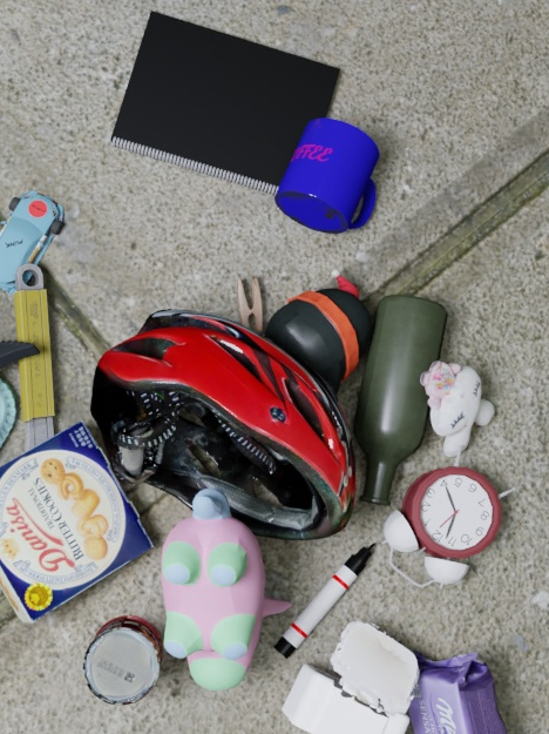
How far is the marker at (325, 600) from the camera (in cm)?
108.3
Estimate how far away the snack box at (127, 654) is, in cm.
101.7
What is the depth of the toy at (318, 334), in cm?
106.9
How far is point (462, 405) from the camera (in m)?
1.046
